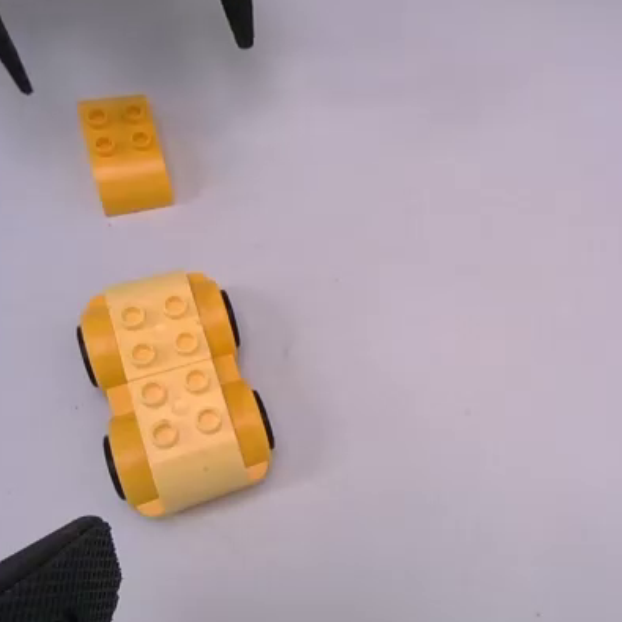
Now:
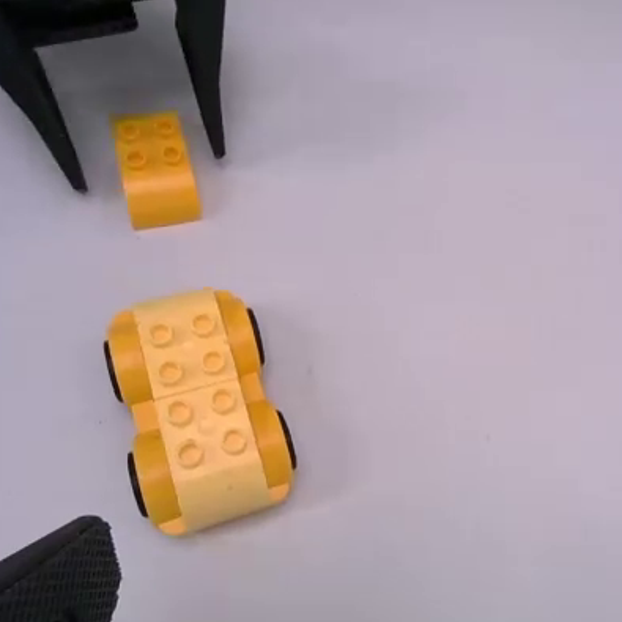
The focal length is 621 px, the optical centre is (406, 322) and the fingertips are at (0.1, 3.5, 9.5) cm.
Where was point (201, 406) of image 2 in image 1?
[175, 386]
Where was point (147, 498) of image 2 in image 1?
[124, 481]
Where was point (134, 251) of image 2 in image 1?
[105, 237]
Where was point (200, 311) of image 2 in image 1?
[172, 292]
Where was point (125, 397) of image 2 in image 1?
[99, 381]
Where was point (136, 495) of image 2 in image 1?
[113, 478]
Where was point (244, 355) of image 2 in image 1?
[219, 336]
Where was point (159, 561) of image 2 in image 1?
[142, 545]
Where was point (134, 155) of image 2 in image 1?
[102, 140]
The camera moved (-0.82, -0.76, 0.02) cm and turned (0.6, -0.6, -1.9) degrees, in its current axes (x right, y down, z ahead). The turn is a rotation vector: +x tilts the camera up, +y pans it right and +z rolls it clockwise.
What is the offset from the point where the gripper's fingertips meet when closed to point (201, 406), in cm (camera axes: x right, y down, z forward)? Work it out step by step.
Same point in image 1: (175, 386)
Lens distortion: small
With the camera's turn undone = (175, 386) rotated by (-0.6, 0.6, 1.9) degrees = (180, 385)
Shift in x = 180 − 201 = -21 px
Pixels from centre = 180 − 406 = -226 px
Depth = (focal length × move right − pixels from centre × move ahead) / shift = (621 × (-0.82) − (-226) × 0.02) / (-21) = (-509.22 − (-4.52)) / (-21) = -504.7 / (-21) = 24.0 cm
Right of the camera = (x − centre x) × depth / focal length = (201 − 406) × 24.0 / 621 = -7.9 cm
Down from the camera = (y − centre y) × depth / focal length = (406 − 322) × 24.0 / 621 = 3.2 cm
From the fingertips = (right, down, depth) − fingertips = (-7.9, 3.2, 24.0) − (0.1, 3.5, 9.5) = (-8.0, -0.3, 14.5) cm
Between the fingers? no
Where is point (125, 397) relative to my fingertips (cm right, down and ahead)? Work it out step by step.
Same point in image 1: (99, 381)
Lens distortion: small
With the camera's turn undone = (99, 381) rotated by (-0.6, 0.6, 1.9) degrees = (105, 377)
Shift in x = 105 − 125 = -20 px
Pixels from centre = 105 − 406 = -301 px
Depth = (focal length × move right − pixels from centre × move ahead) / shift = (621 × (-0.82) − (-301) × 0.02) / (-20) = (-509.22 − (-6.02)) / (-20) = -503.2 / (-20) = 25.2 cm
Right of the camera ≈ -11.5 cm
Down from the camera ≈ 3.1 cm
From the fingertips = (right, down, depth) − fingertips = (-11.5, 3.1, 25.2) − (0.1, 3.5, 9.5) = (-11.6, -0.4, 15.7) cm
Between the fingers? no
